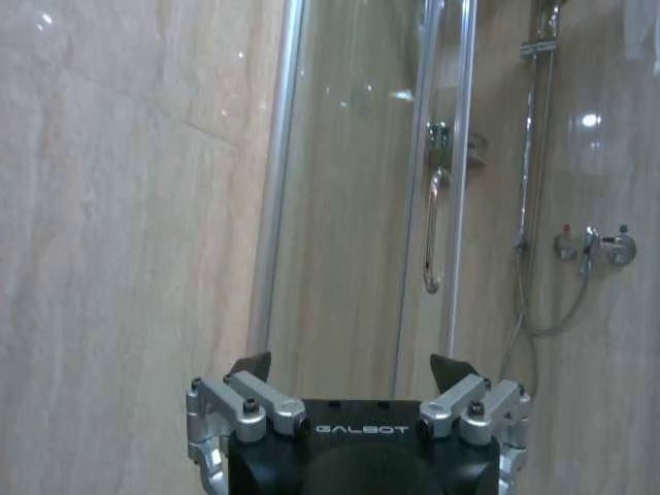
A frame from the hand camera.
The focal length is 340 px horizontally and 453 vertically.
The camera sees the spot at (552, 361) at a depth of 111.3 centimeters.
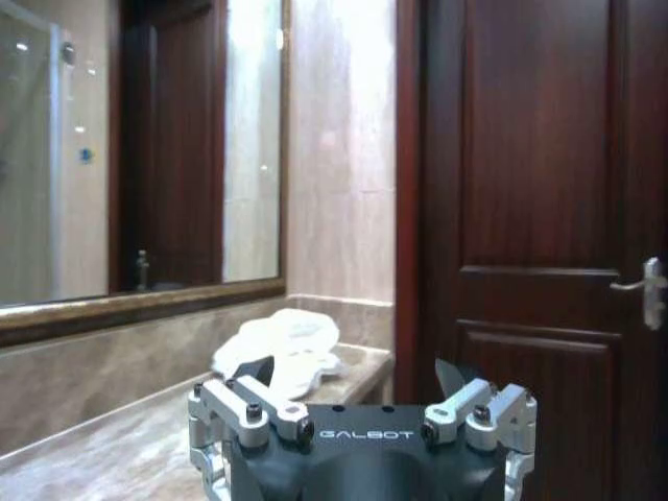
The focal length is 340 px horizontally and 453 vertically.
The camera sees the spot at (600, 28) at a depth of 97.8 centimeters.
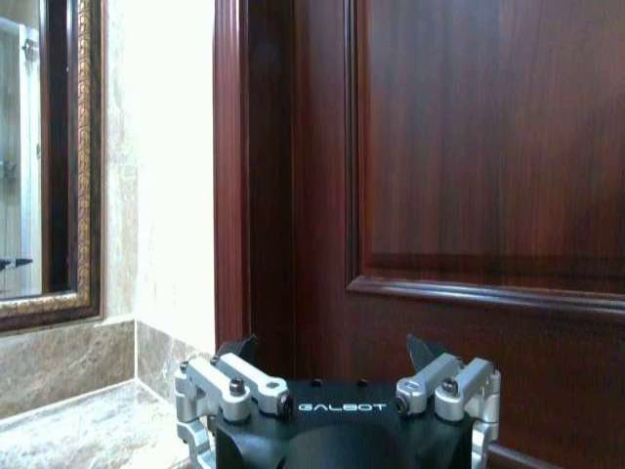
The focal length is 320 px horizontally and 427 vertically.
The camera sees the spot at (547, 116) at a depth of 32.3 centimeters.
